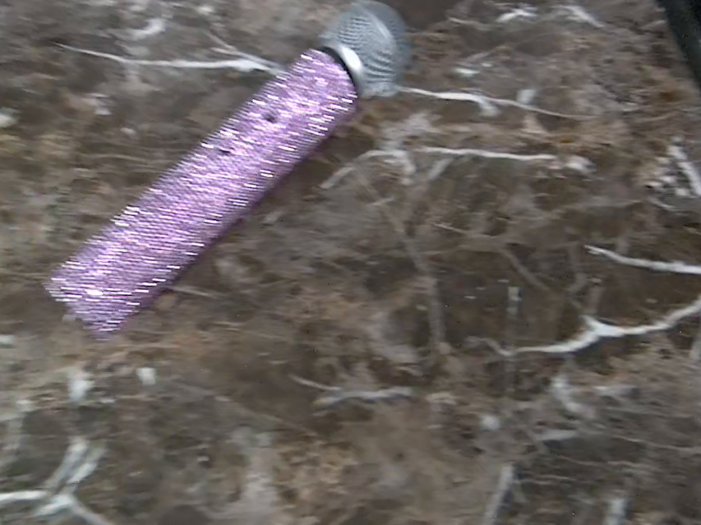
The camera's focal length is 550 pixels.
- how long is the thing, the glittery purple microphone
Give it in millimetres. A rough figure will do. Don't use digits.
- two hundred twenty-five millimetres
